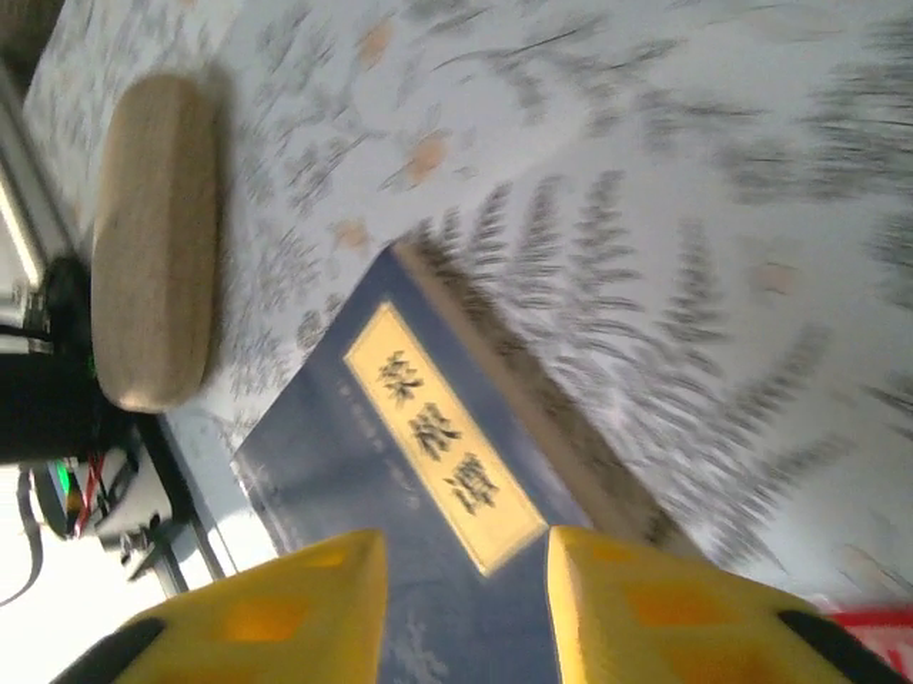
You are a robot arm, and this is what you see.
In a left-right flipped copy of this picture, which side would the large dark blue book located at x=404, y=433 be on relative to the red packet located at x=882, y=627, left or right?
right
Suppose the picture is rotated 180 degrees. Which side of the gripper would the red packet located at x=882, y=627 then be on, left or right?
left
